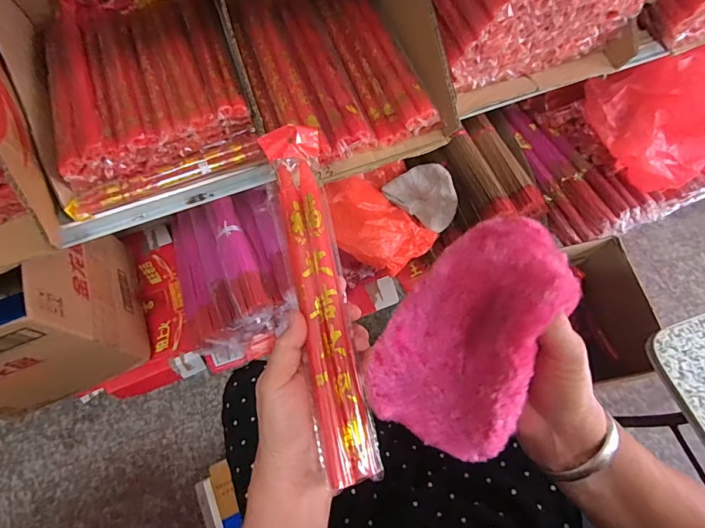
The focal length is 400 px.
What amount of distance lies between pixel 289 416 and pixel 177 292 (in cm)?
93.1

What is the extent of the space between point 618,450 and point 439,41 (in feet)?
1.676

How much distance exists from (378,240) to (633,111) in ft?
2.102

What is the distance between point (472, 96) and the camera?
2.051ft

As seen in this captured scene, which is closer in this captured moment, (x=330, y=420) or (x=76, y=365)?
(x=330, y=420)

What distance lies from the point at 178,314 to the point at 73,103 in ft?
2.099

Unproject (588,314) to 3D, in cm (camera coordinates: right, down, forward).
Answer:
(61.3, 13.1, 104.5)

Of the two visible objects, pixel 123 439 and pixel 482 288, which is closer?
pixel 482 288

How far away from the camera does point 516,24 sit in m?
0.527

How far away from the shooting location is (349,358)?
0.306 metres

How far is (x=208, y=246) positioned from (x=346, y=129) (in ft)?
1.869

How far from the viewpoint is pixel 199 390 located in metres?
1.198

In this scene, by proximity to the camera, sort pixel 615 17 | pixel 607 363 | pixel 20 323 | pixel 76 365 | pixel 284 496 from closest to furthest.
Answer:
1. pixel 284 496
2. pixel 615 17
3. pixel 20 323
4. pixel 76 365
5. pixel 607 363

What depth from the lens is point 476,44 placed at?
0.536 m

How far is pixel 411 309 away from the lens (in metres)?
0.239

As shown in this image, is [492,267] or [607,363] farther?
[607,363]

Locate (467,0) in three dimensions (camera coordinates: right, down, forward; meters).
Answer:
(0.153, -0.348, 0.533)

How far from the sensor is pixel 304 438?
284 millimetres

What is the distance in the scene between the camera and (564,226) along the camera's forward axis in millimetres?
1031

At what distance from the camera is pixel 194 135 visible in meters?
0.545

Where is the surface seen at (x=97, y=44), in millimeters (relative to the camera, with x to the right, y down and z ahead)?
(-364, -313, 582)

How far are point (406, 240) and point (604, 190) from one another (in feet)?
1.692

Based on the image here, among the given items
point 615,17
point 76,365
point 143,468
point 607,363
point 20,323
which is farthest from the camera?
point 143,468
